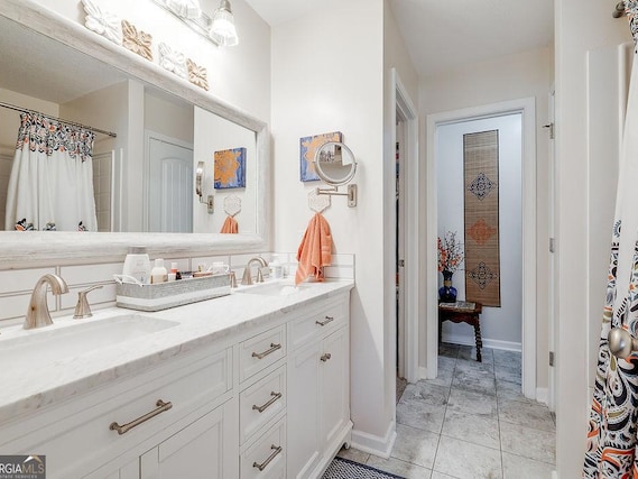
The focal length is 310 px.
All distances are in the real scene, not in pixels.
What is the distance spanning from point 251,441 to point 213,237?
39.4 inches

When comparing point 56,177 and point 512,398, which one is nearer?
point 56,177

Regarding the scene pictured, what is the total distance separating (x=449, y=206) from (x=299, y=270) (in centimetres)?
227

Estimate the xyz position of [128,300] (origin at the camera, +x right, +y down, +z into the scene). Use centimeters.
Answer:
(-71, 23, 121)

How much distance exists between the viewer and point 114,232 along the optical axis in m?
1.26

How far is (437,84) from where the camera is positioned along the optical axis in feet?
8.68

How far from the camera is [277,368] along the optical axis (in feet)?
3.85

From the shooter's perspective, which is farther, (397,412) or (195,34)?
(397,412)

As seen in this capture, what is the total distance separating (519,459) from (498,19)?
2626mm

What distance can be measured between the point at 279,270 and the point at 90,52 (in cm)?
129

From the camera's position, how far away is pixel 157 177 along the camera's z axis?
4.75 ft

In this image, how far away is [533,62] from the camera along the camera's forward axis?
2.30 m

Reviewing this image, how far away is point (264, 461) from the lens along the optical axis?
1105 mm

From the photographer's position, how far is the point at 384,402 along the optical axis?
1.72m

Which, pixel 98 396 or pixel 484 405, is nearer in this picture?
pixel 98 396

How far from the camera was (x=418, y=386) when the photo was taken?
8.06ft

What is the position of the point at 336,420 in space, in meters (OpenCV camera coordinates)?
(0.10, 0.94, 1.63)

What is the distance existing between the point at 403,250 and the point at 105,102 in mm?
2106

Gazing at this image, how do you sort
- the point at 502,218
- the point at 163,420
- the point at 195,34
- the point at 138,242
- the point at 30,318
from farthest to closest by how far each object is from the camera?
1. the point at 502,218
2. the point at 195,34
3. the point at 138,242
4. the point at 30,318
5. the point at 163,420

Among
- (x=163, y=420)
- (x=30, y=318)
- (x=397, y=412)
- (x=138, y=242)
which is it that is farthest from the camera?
(x=397, y=412)

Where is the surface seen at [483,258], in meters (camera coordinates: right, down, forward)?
(1.74, 0.20, 3.22)

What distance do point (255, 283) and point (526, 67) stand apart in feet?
8.37

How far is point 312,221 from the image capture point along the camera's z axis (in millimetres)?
1852
